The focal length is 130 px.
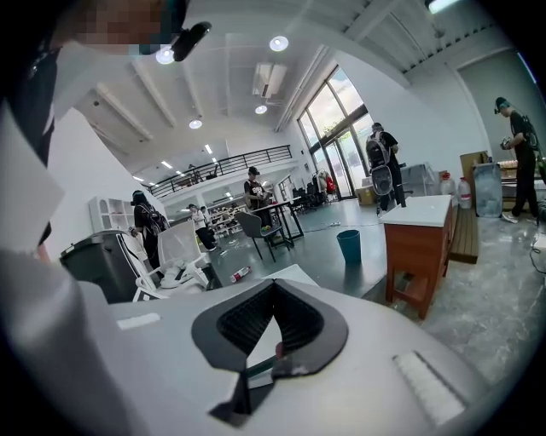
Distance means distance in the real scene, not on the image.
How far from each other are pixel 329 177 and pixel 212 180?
202.08 inches

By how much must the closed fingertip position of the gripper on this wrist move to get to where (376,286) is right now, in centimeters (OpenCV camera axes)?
(74.2, 46.4, 62.2)

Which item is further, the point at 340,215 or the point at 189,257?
the point at 340,215

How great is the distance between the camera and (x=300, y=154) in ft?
19.327

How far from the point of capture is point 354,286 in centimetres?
81.9

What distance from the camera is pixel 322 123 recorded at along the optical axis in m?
4.162

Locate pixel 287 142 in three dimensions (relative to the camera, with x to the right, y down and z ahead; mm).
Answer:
(614, -4053, 6525)

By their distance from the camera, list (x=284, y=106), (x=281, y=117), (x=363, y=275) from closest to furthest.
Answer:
(x=363, y=275)
(x=284, y=106)
(x=281, y=117)

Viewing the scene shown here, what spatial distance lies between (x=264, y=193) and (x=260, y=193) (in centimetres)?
9.5

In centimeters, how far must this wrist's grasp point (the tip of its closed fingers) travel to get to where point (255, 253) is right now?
229.4

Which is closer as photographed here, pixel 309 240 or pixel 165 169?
pixel 309 240

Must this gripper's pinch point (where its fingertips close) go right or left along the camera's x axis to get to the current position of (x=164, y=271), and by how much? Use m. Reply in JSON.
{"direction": "left", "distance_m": 0.965}

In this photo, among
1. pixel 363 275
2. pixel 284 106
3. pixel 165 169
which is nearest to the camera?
pixel 363 275

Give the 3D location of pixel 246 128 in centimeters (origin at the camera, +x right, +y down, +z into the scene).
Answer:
(-155.3, -459.1, 586.8)

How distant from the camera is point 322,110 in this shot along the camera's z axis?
12.669 ft

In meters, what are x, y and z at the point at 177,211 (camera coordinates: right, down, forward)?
(-5.721, -0.252, 6.386)

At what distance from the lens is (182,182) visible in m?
5.510

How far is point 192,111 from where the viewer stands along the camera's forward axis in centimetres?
436.0

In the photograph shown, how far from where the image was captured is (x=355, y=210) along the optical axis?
2.778 metres

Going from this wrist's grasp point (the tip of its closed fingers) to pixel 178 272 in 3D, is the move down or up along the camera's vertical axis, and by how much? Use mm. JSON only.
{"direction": "down", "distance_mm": 398}

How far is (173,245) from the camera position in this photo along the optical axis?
0.941 m

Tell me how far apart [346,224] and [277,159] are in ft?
17.741

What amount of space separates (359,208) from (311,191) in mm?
2488

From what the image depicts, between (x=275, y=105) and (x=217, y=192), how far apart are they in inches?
202.55

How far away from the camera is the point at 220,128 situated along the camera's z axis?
5.539 metres

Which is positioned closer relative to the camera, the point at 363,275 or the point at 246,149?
the point at 363,275

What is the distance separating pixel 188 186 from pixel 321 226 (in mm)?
6041
